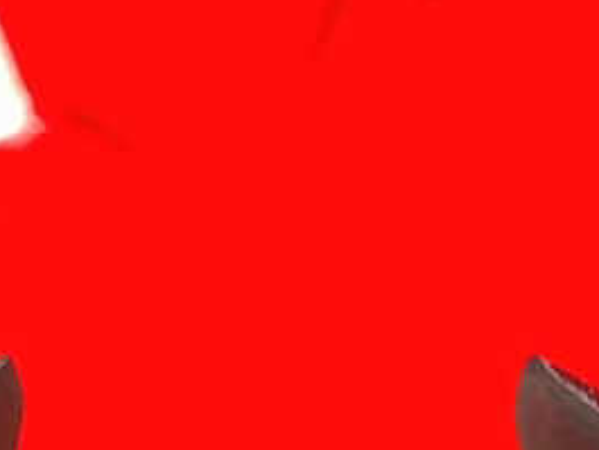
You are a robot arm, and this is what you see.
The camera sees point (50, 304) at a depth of 0.372 meters.
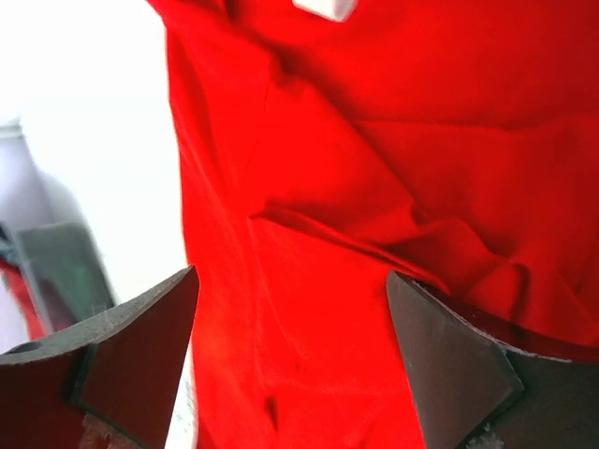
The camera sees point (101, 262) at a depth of 0.505 meters.
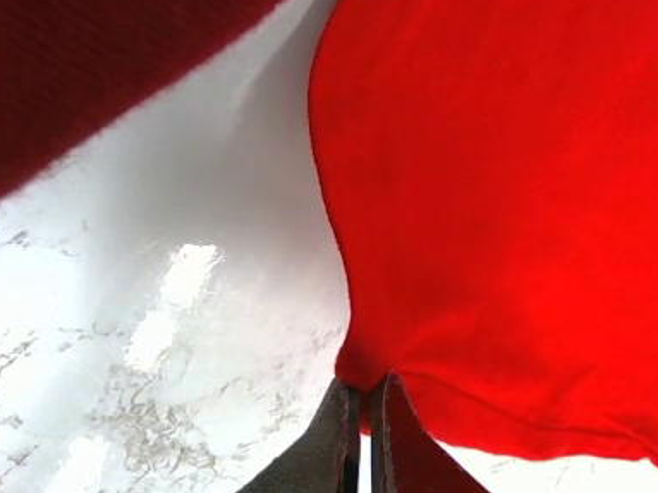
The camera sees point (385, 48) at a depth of 0.162 meters.
